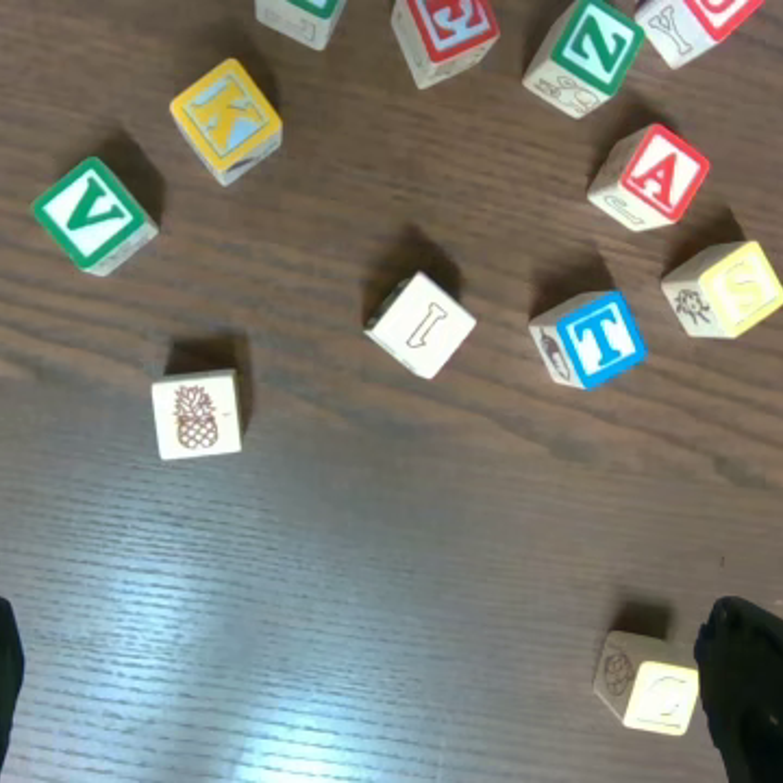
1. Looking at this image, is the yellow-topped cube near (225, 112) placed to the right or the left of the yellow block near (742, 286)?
left
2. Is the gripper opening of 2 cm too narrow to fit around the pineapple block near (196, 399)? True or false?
true
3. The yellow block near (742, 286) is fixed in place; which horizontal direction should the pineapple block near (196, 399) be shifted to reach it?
right
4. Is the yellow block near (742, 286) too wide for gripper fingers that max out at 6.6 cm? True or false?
false
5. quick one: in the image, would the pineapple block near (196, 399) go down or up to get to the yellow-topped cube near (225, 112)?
up
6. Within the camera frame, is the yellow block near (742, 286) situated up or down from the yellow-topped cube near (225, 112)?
down
